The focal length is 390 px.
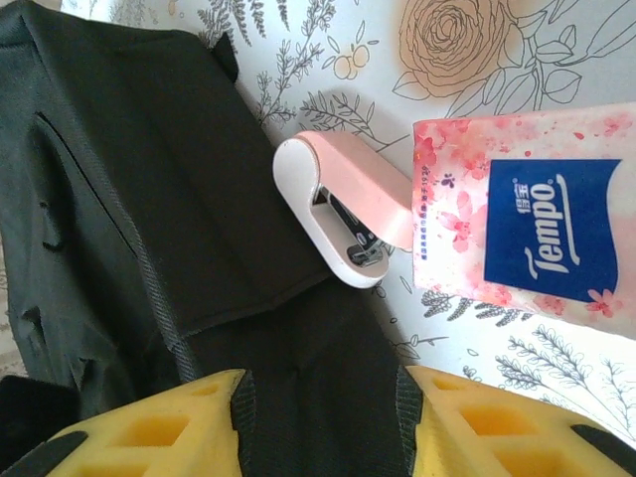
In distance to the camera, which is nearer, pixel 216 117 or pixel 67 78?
pixel 67 78

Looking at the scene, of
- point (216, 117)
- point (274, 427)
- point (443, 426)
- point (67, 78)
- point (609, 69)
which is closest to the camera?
point (443, 426)

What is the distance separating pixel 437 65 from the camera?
13.3cm

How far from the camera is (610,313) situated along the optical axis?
0.087 metres

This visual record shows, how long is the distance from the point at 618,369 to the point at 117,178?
0.177 meters

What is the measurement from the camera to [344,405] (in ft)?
0.480

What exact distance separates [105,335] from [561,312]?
8.50 inches

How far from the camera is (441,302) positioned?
0.496 ft

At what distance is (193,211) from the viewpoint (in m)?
0.152

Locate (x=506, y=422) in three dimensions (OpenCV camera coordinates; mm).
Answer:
(34, 34, 71)

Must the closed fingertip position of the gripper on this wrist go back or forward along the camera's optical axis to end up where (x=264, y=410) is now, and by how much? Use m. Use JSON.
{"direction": "forward", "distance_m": 0.038}

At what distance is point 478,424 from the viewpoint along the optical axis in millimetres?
71

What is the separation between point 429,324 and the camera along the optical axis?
0.157 m

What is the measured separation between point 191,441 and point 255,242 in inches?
4.11

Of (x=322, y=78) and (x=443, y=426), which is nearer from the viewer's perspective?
(x=443, y=426)

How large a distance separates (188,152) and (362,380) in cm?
12.1

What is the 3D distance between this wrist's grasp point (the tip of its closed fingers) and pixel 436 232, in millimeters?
54

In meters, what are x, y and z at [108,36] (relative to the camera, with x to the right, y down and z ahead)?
(-0.100, -0.095, 0.181)

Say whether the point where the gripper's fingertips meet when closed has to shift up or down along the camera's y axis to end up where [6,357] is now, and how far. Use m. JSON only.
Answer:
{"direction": "down", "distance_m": 0.140}

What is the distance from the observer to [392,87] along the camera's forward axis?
147 millimetres

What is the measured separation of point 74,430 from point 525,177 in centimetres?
10.6

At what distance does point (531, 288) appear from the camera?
0.321 feet

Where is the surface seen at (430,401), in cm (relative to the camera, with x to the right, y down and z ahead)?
(2.0, 3.0, 7.1)

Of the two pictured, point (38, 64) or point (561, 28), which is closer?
point (561, 28)

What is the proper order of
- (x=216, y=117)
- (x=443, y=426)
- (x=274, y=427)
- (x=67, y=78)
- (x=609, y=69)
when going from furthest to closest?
(x=216, y=117), (x=67, y=78), (x=274, y=427), (x=609, y=69), (x=443, y=426)

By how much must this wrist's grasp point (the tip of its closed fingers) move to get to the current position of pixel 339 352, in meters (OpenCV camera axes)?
(0.006, 0.010, 0.064)

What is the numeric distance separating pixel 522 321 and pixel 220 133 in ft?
0.487
